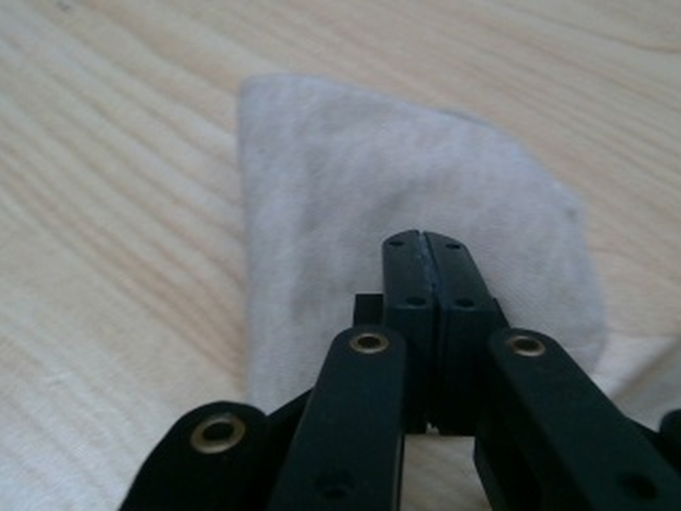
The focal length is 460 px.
Query: Looking at this photo, what's the depth of the spot at pixel (x=154, y=252) in cm?
Result: 12.5
Query: Give me the depth of the folded beige cloth at (x=358, y=192). In cm, please.
Result: 10.6
Query: How far away from the viewer does the spot at pixel (x=333, y=290) sit in cm?
Result: 9.8
Query: Is the spot at pixel (x=403, y=377) or the spot at pixel (x=290, y=322) the nearer one?
Result: spot at pixel (x=403, y=377)
Query: Camera-to-spot at pixel (x=665, y=290) range in cm?
Result: 11.8
Query: i need the depth for the spot at pixel (x=547, y=286)
In cm, please.
Result: 10.0
Query: Say the depth of the spot at pixel (x=307, y=220). In cm, please.
Result: 10.3
